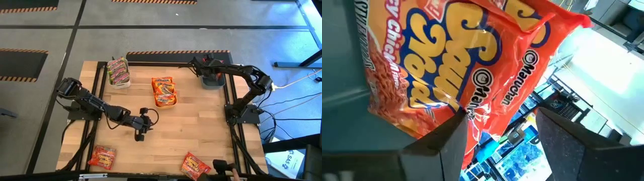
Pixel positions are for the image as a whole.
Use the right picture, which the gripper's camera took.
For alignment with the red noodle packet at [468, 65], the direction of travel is left.
